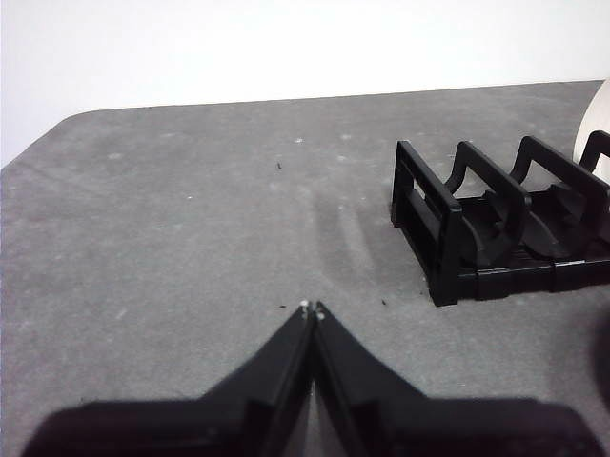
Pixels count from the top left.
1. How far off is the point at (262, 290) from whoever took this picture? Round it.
approx. 32 cm
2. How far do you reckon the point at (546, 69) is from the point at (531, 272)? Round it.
approx. 62 cm
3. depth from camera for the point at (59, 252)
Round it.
approx. 37 cm
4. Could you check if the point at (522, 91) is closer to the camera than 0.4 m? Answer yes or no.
no
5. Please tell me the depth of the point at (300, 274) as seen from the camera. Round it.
approx. 34 cm
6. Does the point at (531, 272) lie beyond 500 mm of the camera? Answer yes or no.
no
